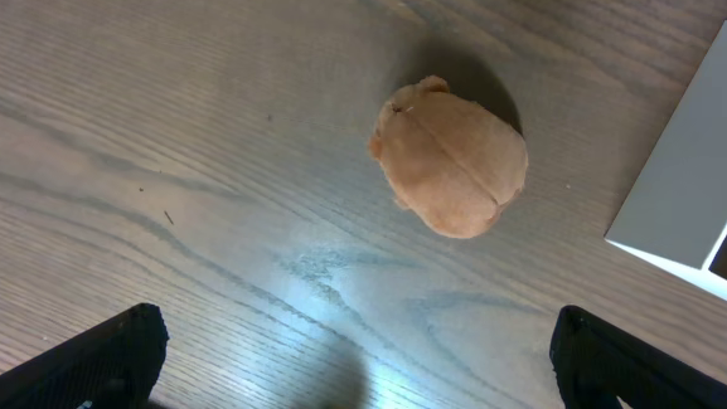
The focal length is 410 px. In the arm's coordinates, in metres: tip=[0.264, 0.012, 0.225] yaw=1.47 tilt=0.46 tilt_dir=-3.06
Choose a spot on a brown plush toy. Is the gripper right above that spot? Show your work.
Brown plush toy: pixel (447, 151)
Spot straight below the gripper: (376, 224)
Offset right in the image ≈ 0.045 m
Offset up in the image ≈ 0.053 m
Image right, in the arm's axes = (cos(yaw), sin(yaw)) = (cos(1.47), sin(1.47)) = (0.101, 0.995)
Image up, in the arm's axes = (-sin(yaw), cos(yaw)) = (-0.995, 0.101)
Move = offset right × image right + offset up × image up = 0.045 × (0.101, 0.995) + 0.053 × (-0.995, 0.101) = (-0.048, 0.050) m
Target = tip + move = (0.264, 0.012) + (-0.048, 0.050) = (0.216, 0.062) m
Length of the move = √((-0.048)² + 0.050²) = 0.069 m
Lined up (within 0.02 m)? 0.069 ≥ 0.02, so no
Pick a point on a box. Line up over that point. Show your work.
Box: pixel (678, 218)
Spot straight below the gripper: (376, 224)
Offset right in the image ≈ 0.186 m
Offset up in the image ≈ 0.014 m
Image right, in the arm's axes = (cos(yaw), sin(yaw)) = (cos(1.47), sin(1.47)) = (0.101, 0.995)
Image up, in the arm's axes = (-sin(yaw), cos(yaw)) = (-0.995, 0.101)
Move = offset right × image right + offset up × image up = 0.186 × (0.101, 0.995) + 0.014 × (-0.995, 0.101) = (0.005, 0.186) m
Target = tip + move = (0.264, 0.012) + (0.005, 0.186) = (0.269, 0.198) m
Length of the move = √(0.005² + 0.186²) = 0.186 m
Lined up before moving (within 0.02 m)? 0.186 ≥ 0.02, so no
